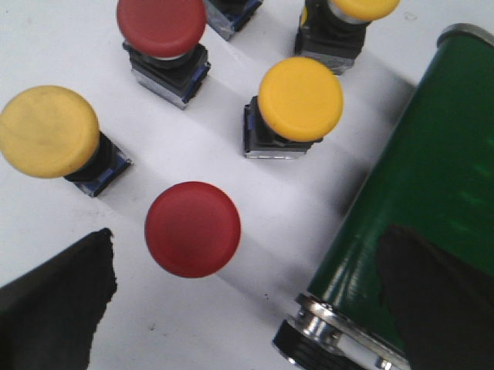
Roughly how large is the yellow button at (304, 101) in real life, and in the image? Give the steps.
Physical size ≈ 3.8 cm
Edge pixels: (265, 75), (336, 123)
Size in pixels = √((336 − 265)² + (123 − 75)²) = 86 px
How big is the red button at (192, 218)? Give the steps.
Physical size ≈ 3.7 cm
Edge pixels: (192, 182), (192, 277)
Size in pixels = 277 − 182 = 95 px
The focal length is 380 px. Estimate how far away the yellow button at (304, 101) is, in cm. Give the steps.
Distance from the camera = focal length × physical size / size in pixels = 380 × 3.8 / 86 = 16.8 cm
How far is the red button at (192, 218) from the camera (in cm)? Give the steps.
Distance from the camera = focal length × physical size / size in pixels = 380 × 3.7 / 95 = 14.8 cm
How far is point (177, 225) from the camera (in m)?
0.149
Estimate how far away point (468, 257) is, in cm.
16.9
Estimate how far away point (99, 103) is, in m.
0.228
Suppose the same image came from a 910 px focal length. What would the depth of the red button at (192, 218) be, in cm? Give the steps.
Distance from the camera = focal length × physical size / size in pixels = 910 × 3.7 / 95 = 35.4 cm
